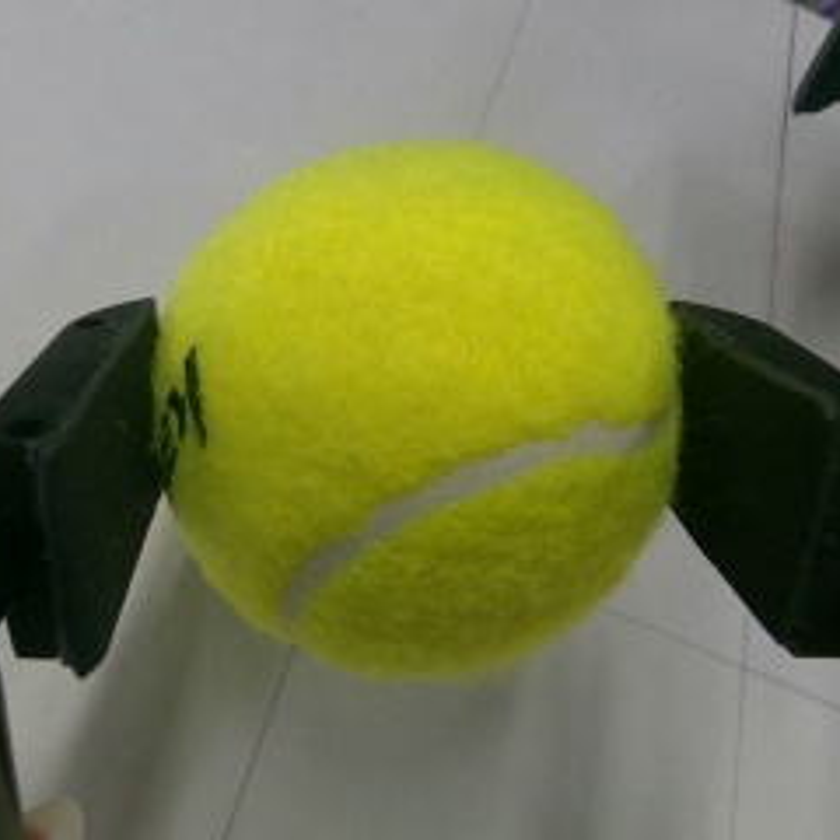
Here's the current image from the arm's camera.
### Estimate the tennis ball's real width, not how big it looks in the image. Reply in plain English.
Probably around 62mm.

